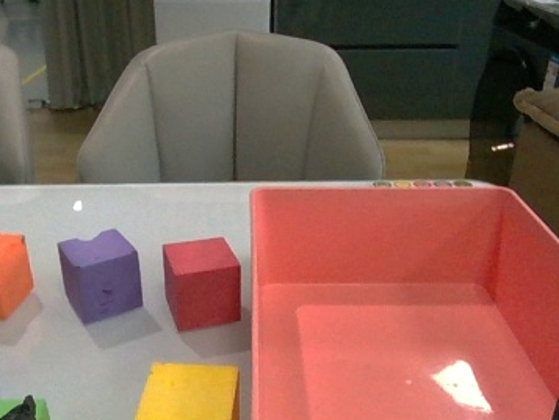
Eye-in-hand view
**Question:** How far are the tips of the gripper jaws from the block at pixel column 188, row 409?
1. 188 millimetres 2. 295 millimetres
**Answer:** 2

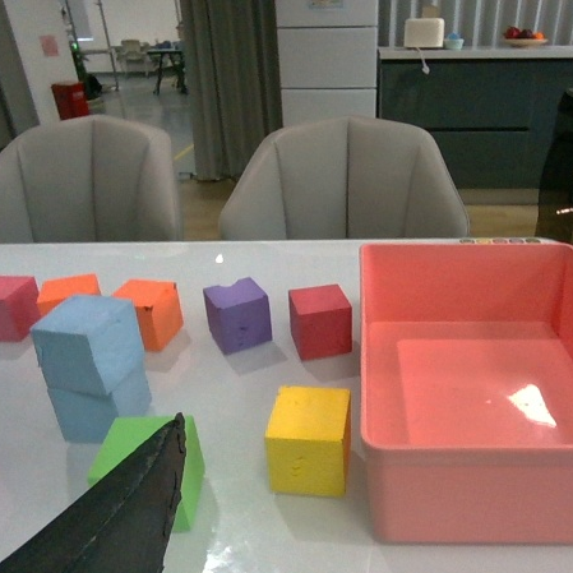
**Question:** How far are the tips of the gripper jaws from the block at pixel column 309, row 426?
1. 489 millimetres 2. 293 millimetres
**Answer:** 2

